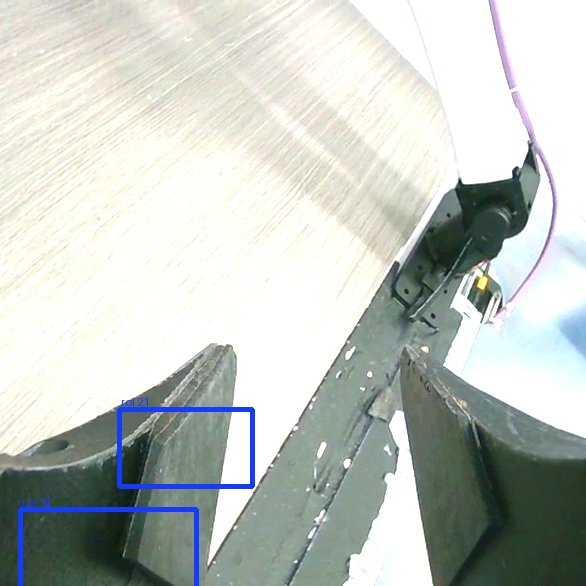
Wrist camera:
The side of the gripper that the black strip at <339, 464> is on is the right.
